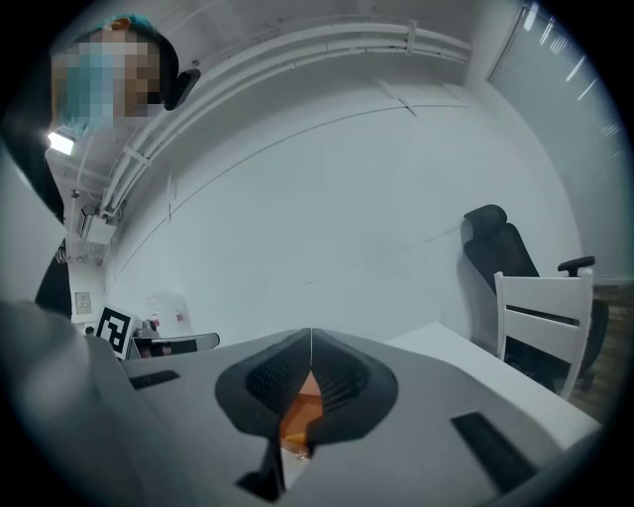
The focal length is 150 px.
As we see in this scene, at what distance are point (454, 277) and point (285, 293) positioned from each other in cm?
98.2

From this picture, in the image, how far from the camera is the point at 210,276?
3.184ft

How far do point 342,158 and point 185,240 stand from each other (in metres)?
1.426

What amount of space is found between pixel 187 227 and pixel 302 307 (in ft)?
4.024

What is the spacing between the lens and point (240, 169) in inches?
40.54

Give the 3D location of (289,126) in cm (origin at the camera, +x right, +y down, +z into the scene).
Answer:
(-21.8, -103.4, 99.9)

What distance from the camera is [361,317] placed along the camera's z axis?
0.751m

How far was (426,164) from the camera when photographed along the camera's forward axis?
765 millimetres

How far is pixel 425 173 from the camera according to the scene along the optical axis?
76.2 cm

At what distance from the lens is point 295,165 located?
932 mm

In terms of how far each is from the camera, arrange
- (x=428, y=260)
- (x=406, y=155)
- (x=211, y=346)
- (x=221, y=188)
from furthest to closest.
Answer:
(x=221, y=188) > (x=406, y=155) > (x=428, y=260) > (x=211, y=346)

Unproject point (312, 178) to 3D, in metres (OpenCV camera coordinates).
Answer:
(-0.025, -0.472, 0.895)

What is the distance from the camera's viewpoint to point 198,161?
1188mm

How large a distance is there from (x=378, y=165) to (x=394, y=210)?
31.3 cm

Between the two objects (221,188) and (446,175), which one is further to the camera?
(221,188)

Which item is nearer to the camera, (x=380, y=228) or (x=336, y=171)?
(x=380, y=228)

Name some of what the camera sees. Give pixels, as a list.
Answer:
- box (298,411)

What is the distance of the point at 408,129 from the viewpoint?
0.811 m
